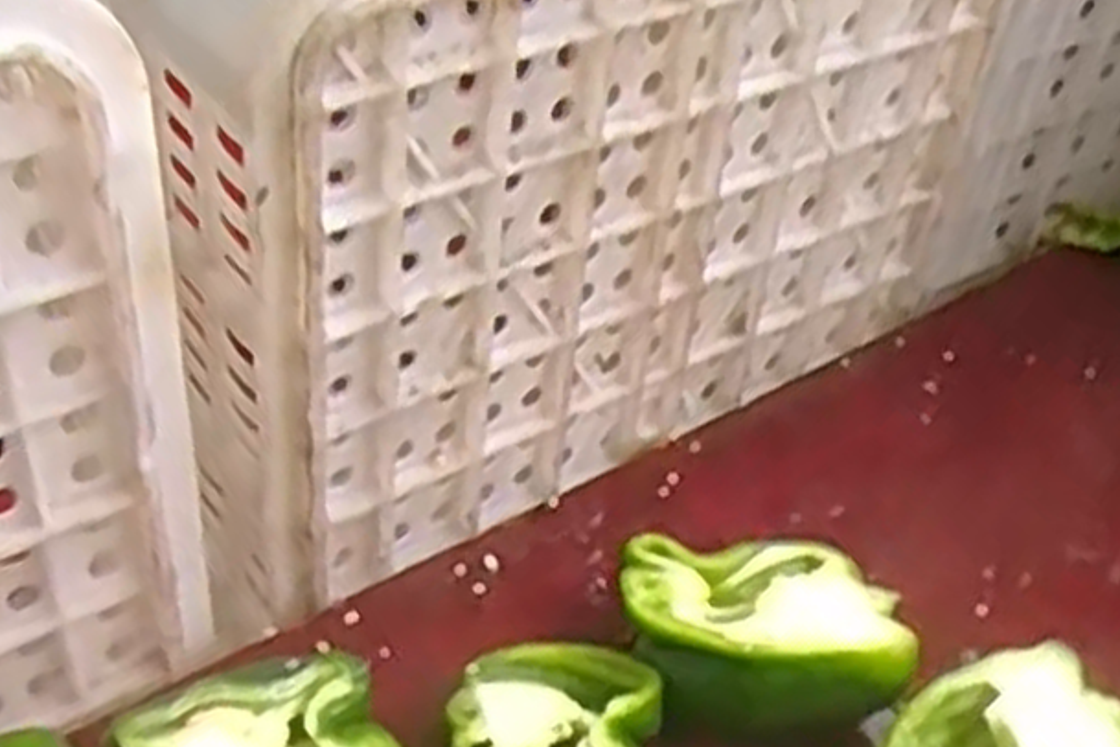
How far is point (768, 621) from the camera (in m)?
0.44
